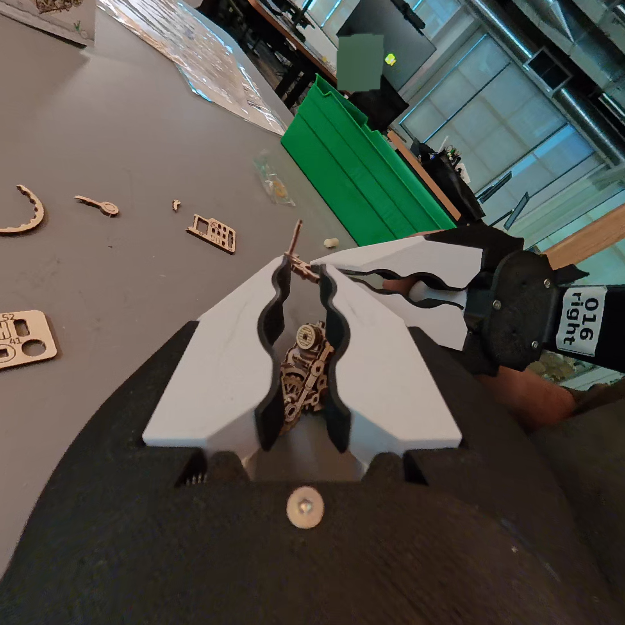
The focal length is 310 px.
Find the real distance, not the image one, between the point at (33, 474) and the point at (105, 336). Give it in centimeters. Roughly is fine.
6cm
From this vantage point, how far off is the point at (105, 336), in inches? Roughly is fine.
6in
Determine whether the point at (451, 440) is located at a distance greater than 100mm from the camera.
No
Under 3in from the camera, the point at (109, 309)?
No
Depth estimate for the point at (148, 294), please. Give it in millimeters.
170mm
